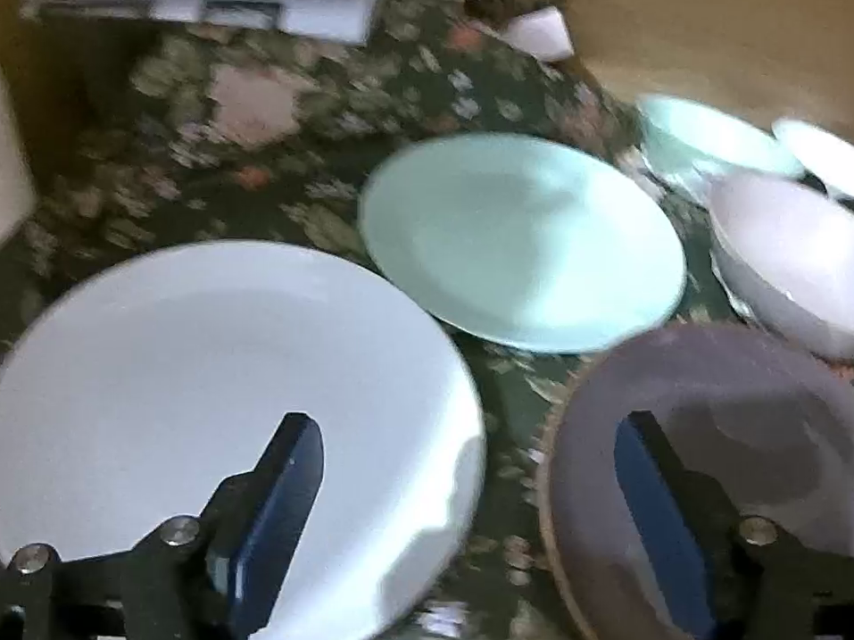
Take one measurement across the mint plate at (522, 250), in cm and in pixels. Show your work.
Real span ≈ 18.5 cm
Edges: (362, 192), (684, 291)
Span in the image = sqrt((684 - 362)^2 + (291 - 192)^2) = 337 px
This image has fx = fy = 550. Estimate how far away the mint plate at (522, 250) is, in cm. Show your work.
Depth = focal length * real span / span in the image = 550 * 18.5 / 337 = 30.2 cm
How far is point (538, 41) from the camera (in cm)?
35.0
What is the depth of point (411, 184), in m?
0.324
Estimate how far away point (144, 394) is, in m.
0.194
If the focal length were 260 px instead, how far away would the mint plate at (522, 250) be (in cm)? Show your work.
Depth = focal length * real span / span in the image = 260 * 18.5 / 337 = 14.3 cm
